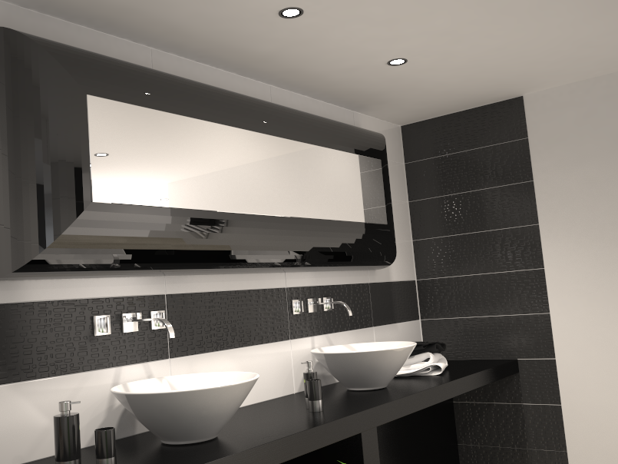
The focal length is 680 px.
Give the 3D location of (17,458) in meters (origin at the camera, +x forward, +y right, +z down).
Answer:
(2.32, -1.01, 0.78)

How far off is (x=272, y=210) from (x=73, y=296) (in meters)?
1.04

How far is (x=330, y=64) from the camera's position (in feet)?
11.6

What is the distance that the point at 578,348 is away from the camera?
13.8 feet

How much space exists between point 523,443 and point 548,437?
165mm

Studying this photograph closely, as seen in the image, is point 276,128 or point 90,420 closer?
point 90,420

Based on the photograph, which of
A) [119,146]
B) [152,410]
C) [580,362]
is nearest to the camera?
[152,410]

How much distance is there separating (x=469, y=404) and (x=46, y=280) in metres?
3.09

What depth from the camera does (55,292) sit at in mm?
2520

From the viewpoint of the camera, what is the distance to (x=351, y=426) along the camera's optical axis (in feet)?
9.24

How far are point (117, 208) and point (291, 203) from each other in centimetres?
106

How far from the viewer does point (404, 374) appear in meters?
3.94

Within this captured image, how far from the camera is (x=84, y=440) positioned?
2.54 meters

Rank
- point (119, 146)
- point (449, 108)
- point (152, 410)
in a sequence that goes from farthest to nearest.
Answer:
point (449, 108) → point (119, 146) → point (152, 410)

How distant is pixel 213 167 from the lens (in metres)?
2.92

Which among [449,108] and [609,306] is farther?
[449,108]

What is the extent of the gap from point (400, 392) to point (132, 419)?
4.27 feet

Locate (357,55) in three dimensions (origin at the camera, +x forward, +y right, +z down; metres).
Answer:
(3.43, 0.24, -0.89)

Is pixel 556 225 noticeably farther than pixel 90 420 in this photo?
Yes

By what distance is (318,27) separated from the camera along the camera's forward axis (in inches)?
119

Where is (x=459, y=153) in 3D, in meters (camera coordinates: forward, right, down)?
(4.69, 1.03, -0.54)

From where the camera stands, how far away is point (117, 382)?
8.85 ft

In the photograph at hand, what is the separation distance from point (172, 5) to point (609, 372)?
3.23 meters
